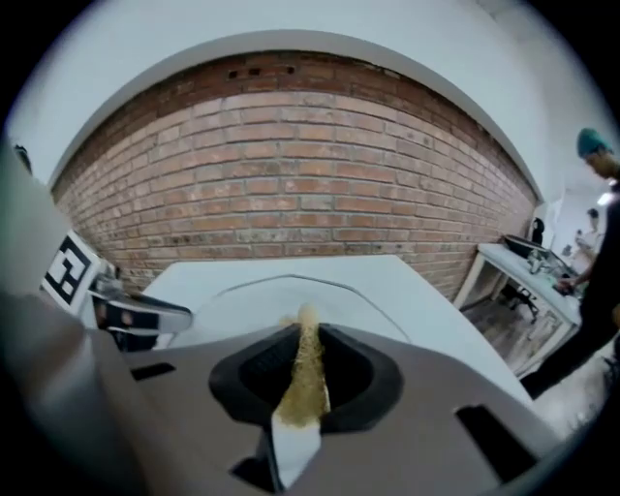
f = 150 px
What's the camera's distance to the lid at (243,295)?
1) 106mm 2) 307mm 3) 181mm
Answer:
2) 307mm
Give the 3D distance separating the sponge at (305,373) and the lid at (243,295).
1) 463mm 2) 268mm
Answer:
2) 268mm
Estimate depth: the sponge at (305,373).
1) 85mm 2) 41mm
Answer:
1) 85mm
